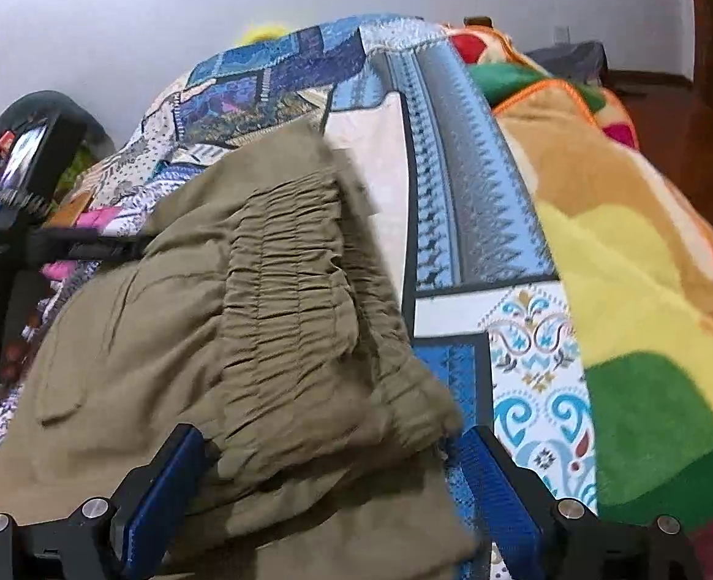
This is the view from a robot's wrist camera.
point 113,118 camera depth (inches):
53.4
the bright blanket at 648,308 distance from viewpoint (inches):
6.2
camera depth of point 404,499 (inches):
4.5
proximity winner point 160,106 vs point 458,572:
point 458,572
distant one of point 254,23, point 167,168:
point 254,23
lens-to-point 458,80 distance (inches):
13.9
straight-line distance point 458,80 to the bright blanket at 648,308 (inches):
12.1
